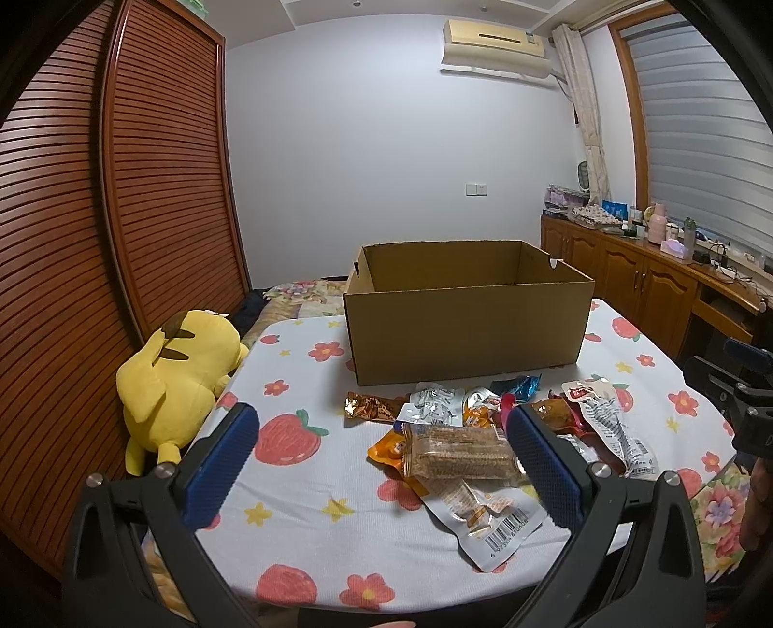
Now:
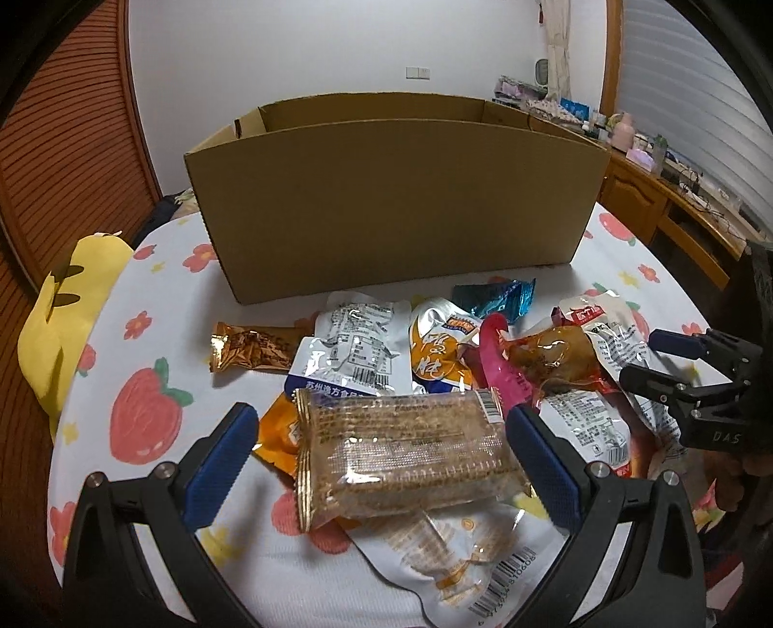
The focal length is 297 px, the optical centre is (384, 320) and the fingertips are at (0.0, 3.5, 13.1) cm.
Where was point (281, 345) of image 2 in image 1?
[389, 407]
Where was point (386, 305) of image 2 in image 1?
[450, 390]
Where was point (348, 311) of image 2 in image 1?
[429, 392]
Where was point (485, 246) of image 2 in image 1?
[512, 356]
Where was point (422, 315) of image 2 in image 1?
[470, 396]
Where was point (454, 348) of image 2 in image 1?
[487, 411]
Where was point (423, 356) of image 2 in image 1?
[469, 416]
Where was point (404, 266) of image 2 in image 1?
[462, 369]
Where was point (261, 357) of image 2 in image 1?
[377, 413]
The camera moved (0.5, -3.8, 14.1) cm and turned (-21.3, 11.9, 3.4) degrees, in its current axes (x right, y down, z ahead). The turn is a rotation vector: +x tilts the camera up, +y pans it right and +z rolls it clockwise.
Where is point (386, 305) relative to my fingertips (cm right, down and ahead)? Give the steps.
In image 1: (450, 390)
Lens distortion: too large to triangulate
Depth by eye ≈ 18.8 cm
Right of the camera = (x - centre x) × depth / focal length = (386 - 384) × 18.8 / 297 = 0.1 cm
Down from the camera = (y - centre y) × depth / focal length = (305 - 320) × 18.8 / 297 = -0.9 cm
From the fingertips = (right, down, depth) - fingertips = (0.1, -0.9, 18.8) - (0.0, 3.5, 13.1) = (0.1, -4.4, 5.7) cm
Between the fingers? no
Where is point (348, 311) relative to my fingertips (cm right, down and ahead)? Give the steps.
In image 1: (429, 392)
Lens distortion: small
With the camera's turn undone = (429, 392) rotated by (21.3, -11.9, -3.4) degrees = (367, 279)
Parallax in y = 279 - 311 = -32 px
Pixels from centre = 279 - 320 = -41 px
Depth = (focal length × move down - pixels from centre × move ahead) / parallax = (297 × (-3.8) - (-41) × 14.1) / (-32) = (-1128.6 - (-578.1)) / (-32) = -550.5 / (-32) = 17.2 cm
Right of the camera = (x - centre x) × depth / focal length = (348 - 384) × 17.2 / 297 = -2.1 cm
Down from the camera = (y - centre y) × depth / focal length = (311 - 320) × 17.2 / 297 = -0.5 cm
From the fingertips = (right, down, depth) - fingertips = (-2.1, -0.5, 17.2) - (0.0, 3.5, 13.1) = (-2.1, -4.0, 4.1) cm
Between the fingers? no
